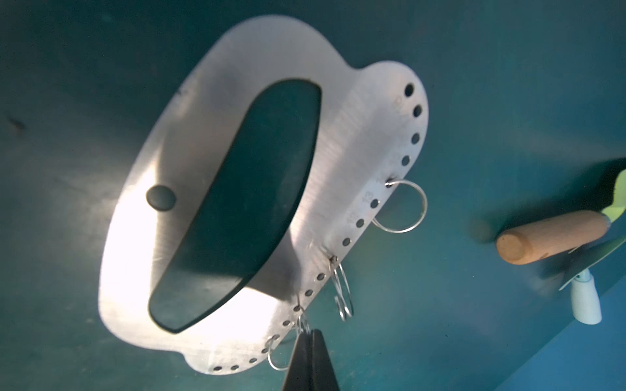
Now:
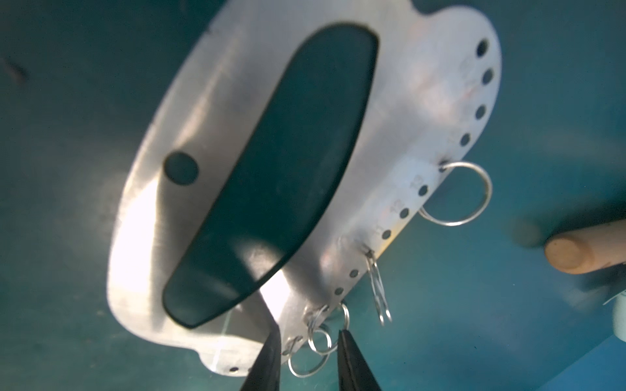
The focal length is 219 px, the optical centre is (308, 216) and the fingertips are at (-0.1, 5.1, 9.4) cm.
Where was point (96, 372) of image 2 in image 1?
[87, 376]
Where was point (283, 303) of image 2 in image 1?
[261, 306]
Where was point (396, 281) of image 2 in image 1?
[365, 278]
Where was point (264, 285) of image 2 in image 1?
[241, 290]
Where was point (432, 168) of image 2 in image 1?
[379, 185]
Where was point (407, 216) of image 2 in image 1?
[362, 225]
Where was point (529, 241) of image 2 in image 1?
[481, 237]
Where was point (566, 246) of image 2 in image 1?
[511, 240]
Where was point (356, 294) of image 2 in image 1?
[326, 293]
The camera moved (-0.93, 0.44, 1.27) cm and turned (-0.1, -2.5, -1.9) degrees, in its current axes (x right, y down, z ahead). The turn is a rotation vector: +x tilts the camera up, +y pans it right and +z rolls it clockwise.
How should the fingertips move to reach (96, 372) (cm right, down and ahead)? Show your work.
Match in image 1: (87, 376)
Lens distortion: small, but non-square pixels can throw off triangulation
Depth ≈ 7.8 cm
Right of the camera ≈ -7.6 cm
Down from the camera ≈ 5.2 cm
From the fingertips = (right, down, depth) - fingertips = (-7.6, 5.2, 7.8) - (-0.1, 5.1, 9.4) = (-7.5, 0.1, -1.6) cm
Would closing now pinch that exact spot? no
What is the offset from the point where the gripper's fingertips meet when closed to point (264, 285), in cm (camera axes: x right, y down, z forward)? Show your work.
Match in image 1: (241, 290)
Lens distortion: small
Corrected for the turn = (241, 290) rotated by (0.1, 2.5, 1.9) degrees = (249, 287)
Shift in x = 249 - 264 = -15 px
Pixels from centre = 249 - 308 = -59 px
Depth = (focal length × move right - pixels from centre × move ahead) / shift = (219 × (-0.93) - (-59) × 1.27) / (-15) = (-203.67 - (-74.93)) / (-15) = -128.74 / (-15) = 8.6 cm
Right of the camera ≈ -1.7 cm
Down from the camera ≈ 2.5 cm
From the fingertips = (right, down, depth) - fingertips = (-1.7, 2.5, 8.6) - (-0.1, 5.1, 9.4) = (-1.6, -2.6, -0.8) cm
Would closing now pinch that exact spot? no
